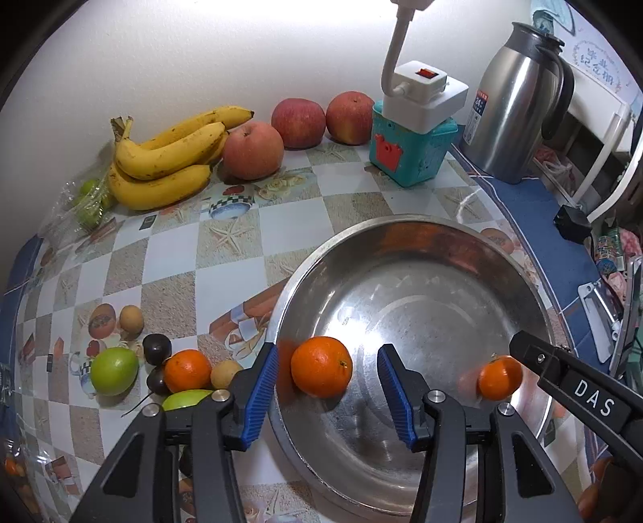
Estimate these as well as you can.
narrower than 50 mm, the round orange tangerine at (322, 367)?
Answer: Yes
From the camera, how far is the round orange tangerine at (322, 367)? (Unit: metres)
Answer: Roughly 0.139 m
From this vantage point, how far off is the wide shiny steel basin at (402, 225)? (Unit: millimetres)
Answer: Roughly 194 mm
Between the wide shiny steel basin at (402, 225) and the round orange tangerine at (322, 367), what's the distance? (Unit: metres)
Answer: Roughly 0.130 m
